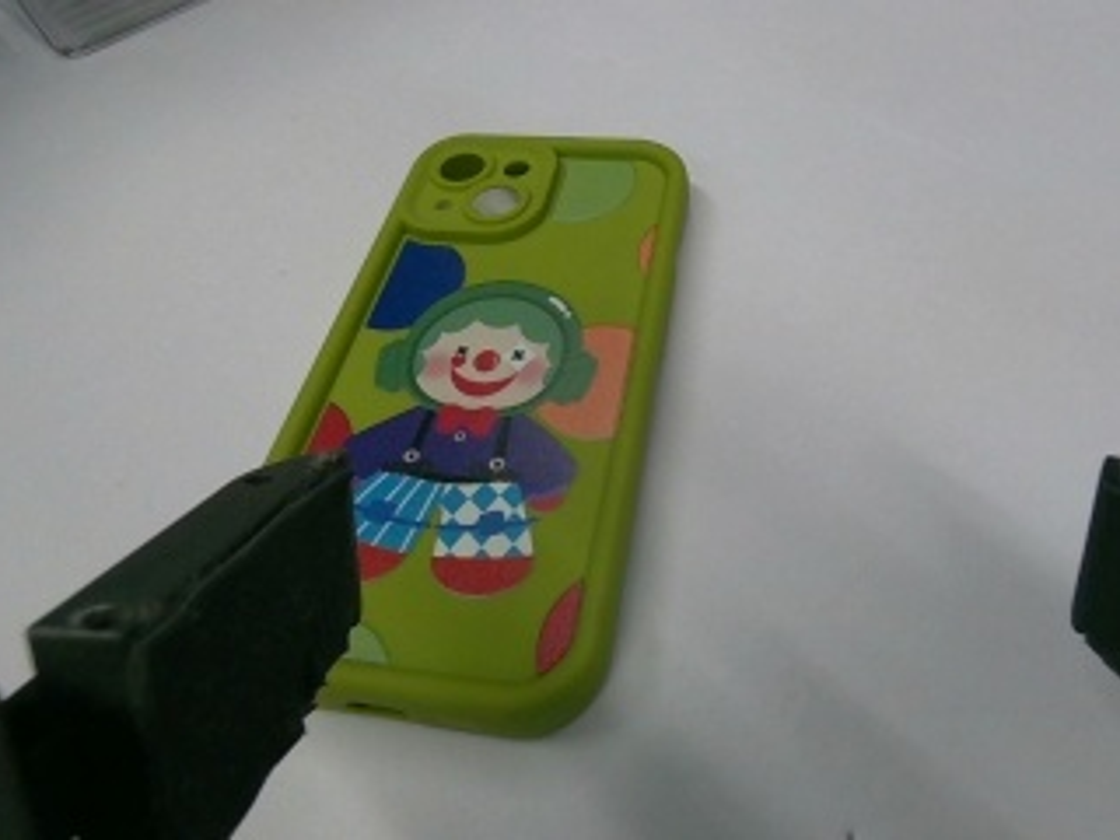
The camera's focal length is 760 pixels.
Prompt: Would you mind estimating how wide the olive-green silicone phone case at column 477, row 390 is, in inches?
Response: 2.9 inches.

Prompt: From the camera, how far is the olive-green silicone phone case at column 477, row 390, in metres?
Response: 0.161 metres.

